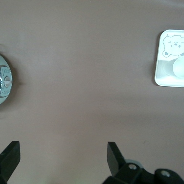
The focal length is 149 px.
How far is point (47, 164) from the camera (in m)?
0.678
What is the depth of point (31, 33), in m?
0.609
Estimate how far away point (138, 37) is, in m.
0.592
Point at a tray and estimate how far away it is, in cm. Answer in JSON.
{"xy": [162, 78], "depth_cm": 59.8}
